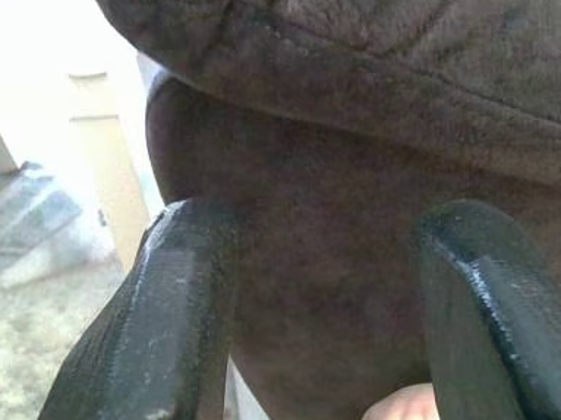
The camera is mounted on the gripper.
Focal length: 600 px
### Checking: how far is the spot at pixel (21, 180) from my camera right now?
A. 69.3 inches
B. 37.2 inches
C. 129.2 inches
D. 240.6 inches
B. 37.2 inches

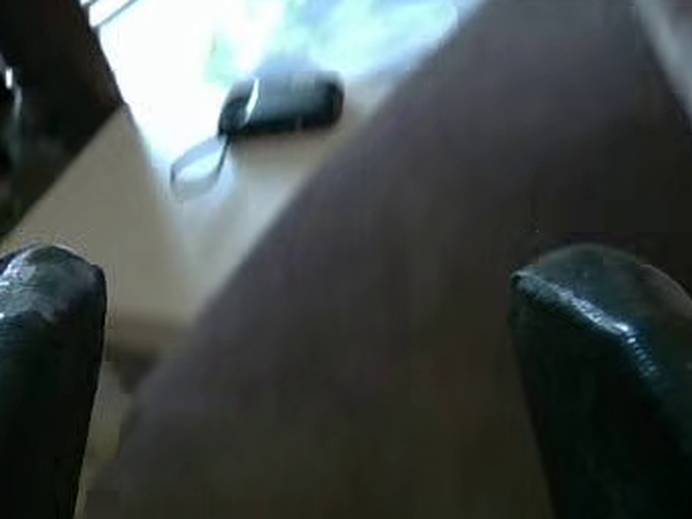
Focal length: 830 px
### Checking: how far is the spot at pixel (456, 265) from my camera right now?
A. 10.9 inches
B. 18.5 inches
A. 10.9 inches

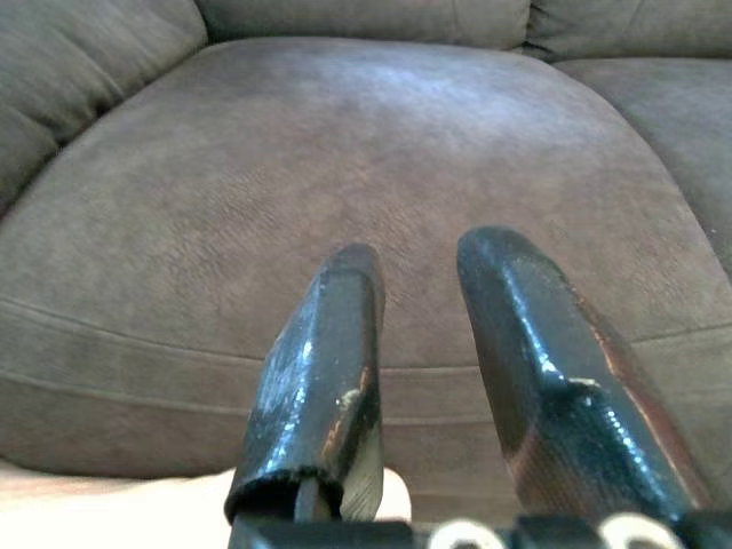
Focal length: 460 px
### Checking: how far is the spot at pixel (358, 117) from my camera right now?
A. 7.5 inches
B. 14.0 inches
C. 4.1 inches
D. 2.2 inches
B. 14.0 inches

